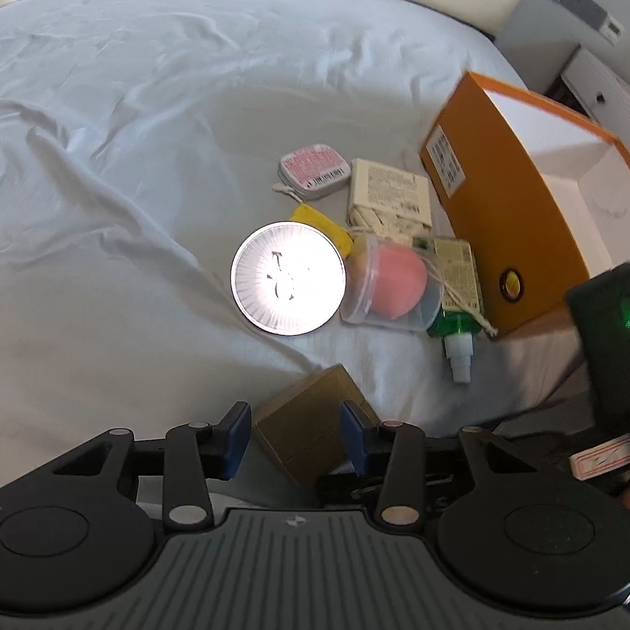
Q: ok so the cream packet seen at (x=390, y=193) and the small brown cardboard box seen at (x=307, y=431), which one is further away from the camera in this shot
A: cream packet
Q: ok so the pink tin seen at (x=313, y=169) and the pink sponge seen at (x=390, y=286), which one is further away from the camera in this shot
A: pink tin
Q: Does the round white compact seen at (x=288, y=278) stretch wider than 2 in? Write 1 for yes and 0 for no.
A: 1
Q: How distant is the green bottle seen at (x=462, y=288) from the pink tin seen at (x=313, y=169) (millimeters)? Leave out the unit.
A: 160
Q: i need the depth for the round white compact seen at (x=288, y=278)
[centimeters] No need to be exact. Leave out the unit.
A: 23
